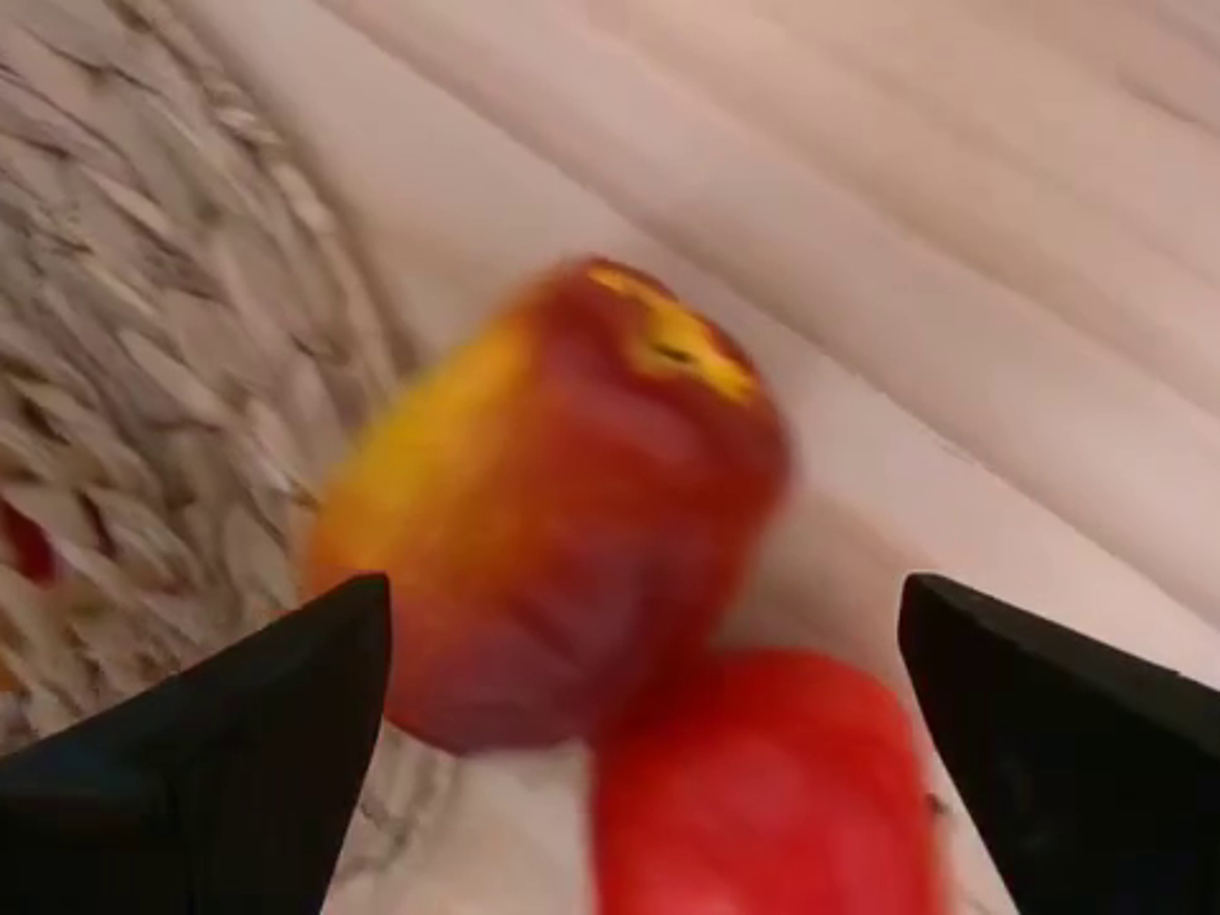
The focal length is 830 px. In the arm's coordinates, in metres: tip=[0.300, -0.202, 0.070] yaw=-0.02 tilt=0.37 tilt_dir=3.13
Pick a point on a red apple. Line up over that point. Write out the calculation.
Red apple: pixel (773, 794)
Going straight down, the gripper lands at: (696, 540)
Gap right in the image ≈ 0.016 m
Gap up in the image ≈ -0.045 m
Image right, in the arm's axes = (cos(yaw), sin(yaw)) = (cos(-0.02), sin(-0.02)) = (1.000, -0.020)
Image up, in the arm's axes = (-sin(yaw), cos(yaw)) = (0.020, 1.000)
Move = gap right × image right + gap up × image up = 0.016 × (1.000, -0.020) + (-0.045) × (0.020, 1.000) = (0.015, -0.045) m
Goal = tip + move = (0.300, -0.202) + (0.015, -0.045) = (0.315, -0.247) m
Length of the move = √(0.015² + (-0.045)²) = 0.047 m
Already lined up (within 0.02 m)? 0.047 ≥ 0.02, so no
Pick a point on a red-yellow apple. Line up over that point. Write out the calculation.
Red-yellow apple: pixel (535, 509)
Going straight down, the gripper lands at: (696, 540)
Gap right in the image ≈ -0.022 m
Gap up in the image ≈ 0.006 m
Image right, in the arm's axes = (cos(yaw), sin(yaw)) = (cos(-0.02), sin(-0.02)) = (1.000, -0.020)
Image up, in the arm's axes = (-sin(yaw), cos(yaw)) = (0.020, 1.000)
Move = gap right × image right + gap up × image up = -0.022 × (1.000, -0.020) + 0.006 × (0.020, 1.000) = (-0.022, 0.006) m
Goal = tip + move = (0.300, -0.202) + (-0.022, 0.006) = (0.278, -0.196) m
Length of the move = √((-0.022)² + 0.006²) = 0.023 m
Already lined up (within 0.02 m)? 0.023 ≥ 0.02, so no
